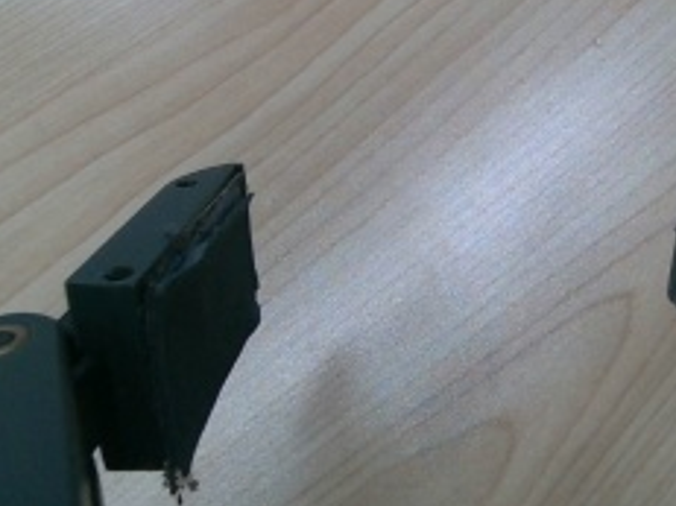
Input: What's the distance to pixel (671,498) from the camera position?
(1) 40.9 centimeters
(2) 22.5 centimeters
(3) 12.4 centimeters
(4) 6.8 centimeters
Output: 3
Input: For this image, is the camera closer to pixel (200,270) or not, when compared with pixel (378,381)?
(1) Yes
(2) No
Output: 1
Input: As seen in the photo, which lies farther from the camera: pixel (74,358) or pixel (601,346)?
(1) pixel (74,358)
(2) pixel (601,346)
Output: 2
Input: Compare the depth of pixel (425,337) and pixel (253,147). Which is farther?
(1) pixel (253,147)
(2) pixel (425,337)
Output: 1
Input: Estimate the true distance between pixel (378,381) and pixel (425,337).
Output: 1.4 centimeters
